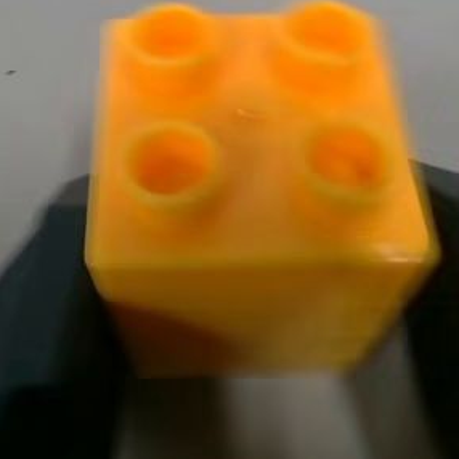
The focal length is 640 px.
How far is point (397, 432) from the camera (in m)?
0.082
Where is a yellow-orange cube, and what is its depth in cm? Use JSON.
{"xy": [260, 243], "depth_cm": 6.5}
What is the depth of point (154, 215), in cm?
6.6
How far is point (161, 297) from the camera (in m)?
0.069
